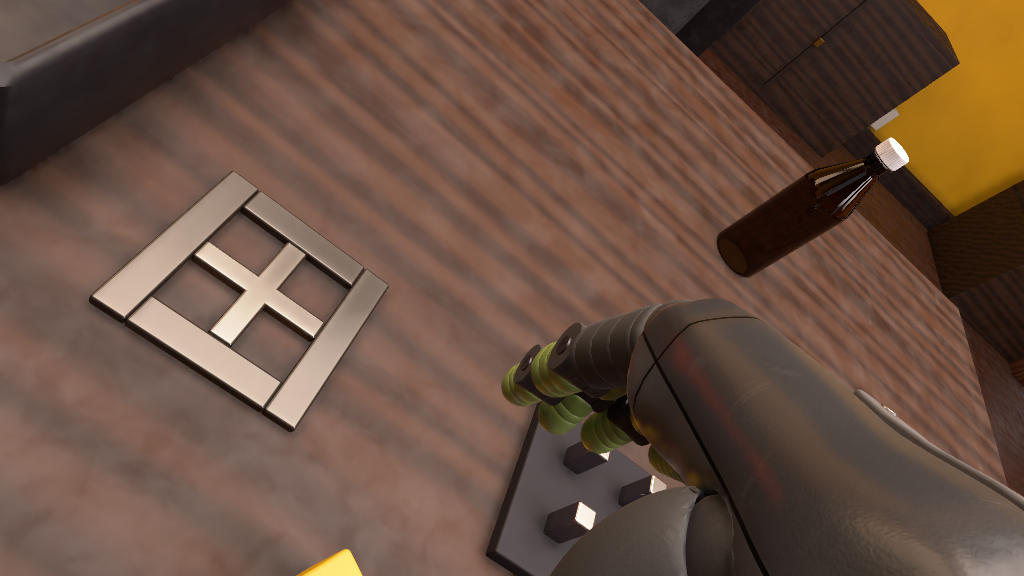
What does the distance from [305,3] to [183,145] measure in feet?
0.717

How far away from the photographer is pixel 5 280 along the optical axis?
347 millimetres

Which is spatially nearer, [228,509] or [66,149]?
[228,509]

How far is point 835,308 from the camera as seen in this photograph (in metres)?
0.944

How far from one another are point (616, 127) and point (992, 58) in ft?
12.191

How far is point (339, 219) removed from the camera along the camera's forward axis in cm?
49.7

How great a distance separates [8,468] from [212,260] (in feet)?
0.501

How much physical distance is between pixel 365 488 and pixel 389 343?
0.105 meters

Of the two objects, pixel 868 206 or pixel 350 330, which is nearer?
pixel 350 330

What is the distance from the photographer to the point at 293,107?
1.722 feet

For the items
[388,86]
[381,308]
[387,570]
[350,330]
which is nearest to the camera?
[387,570]

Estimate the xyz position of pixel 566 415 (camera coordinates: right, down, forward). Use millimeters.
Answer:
(18, 42, 219)

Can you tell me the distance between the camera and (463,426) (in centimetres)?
47.2

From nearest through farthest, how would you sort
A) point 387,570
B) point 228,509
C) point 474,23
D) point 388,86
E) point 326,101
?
1. point 228,509
2. point 387,570
3. point 326,101
4. point 388,86
5. point 474,23

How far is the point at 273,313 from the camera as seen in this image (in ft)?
1.385

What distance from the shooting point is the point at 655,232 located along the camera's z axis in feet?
2.481

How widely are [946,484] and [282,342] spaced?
398mm

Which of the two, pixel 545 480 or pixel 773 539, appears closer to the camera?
pixel 773 539

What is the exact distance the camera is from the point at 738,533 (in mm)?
86

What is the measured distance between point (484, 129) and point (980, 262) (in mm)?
3876

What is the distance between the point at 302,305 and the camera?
443mm

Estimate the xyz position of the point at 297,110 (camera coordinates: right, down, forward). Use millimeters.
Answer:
(-171, -142, 526)

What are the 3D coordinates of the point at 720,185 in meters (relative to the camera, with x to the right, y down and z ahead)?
(0.291, -0.143, 0.919)
